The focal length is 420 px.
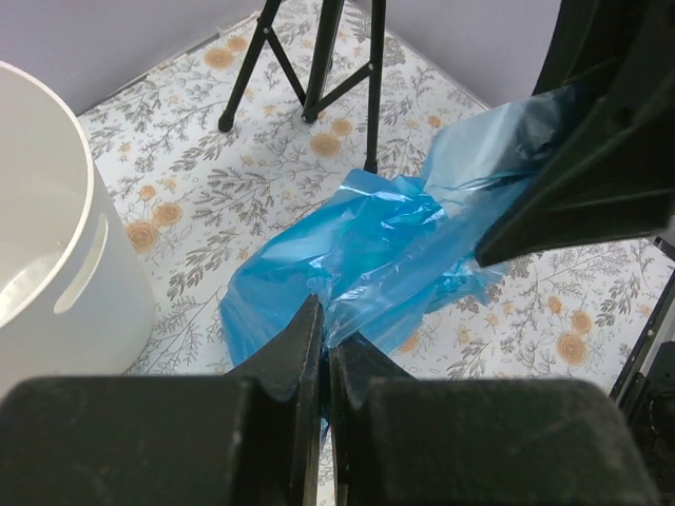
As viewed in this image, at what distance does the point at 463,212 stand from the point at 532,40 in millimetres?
542

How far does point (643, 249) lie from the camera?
1.917 feet

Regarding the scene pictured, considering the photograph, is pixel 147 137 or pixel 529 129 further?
pixel 147 137

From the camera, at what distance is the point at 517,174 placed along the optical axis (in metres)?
0.170

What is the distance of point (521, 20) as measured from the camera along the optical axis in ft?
1.857

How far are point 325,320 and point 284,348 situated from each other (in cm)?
2.4

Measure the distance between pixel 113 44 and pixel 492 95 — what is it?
55.2 centimetres

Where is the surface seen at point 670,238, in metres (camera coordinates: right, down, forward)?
(0.513, -0.027, 0.614)

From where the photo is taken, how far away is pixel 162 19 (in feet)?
1.749

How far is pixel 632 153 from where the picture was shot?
6.21 inches

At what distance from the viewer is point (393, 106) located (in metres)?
0.604

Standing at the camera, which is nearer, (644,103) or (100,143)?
(644,103)

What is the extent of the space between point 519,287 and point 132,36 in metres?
0.583

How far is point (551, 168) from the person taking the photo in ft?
0.535

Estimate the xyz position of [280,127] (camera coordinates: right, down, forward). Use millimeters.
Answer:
(-66, -174, 555)

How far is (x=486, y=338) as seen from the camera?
0.489 metres

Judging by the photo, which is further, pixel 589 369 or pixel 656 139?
pixel 589 369
